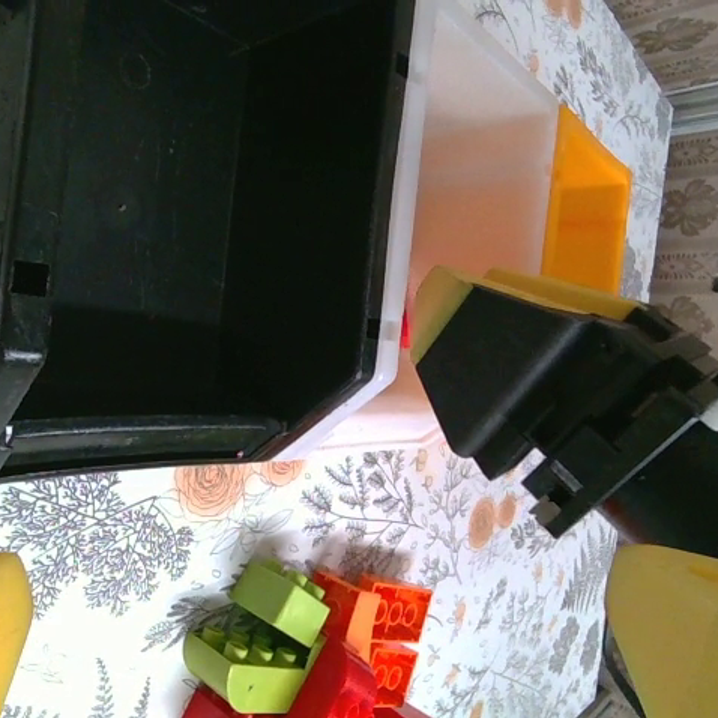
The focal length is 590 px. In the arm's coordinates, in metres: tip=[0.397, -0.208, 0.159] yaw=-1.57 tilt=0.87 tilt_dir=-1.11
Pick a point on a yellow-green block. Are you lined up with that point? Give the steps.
Yellow-green block: pixel (265, 639)
Spot straight below the gripper: (52, 461)
Error right in the picture ≈ 0.101 m
Error up in the picture ≈ -0.110 m
Picture right, in the arm's axes = (cos(yaw), sin(yaw)) = (cos(-1.57), sin(-1.57)) = (0.001, -1.000)
Picture up, in the arm's axes = (-sin(yaw), cos(yaw)) = (1.000, 0.001)
Move = error right × picture right + error up × picture up = 0.101 × (0.001, -1.000) + (-0.110) × (1.000, 0.001) = (-0.110, -0.101) m
New position = tip + move = (0.397, -0.208) + (-0.110, -0.101) = (0.287, -0.309) m
Distance to move = √((-0.110)² + (-0.101)²) = 0.149 m
Lined up (within 0.02 m)? 0.149 ≥ 0.02, so no
